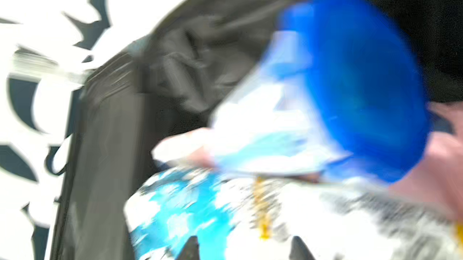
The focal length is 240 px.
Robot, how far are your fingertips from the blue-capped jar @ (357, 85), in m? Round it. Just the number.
0.08
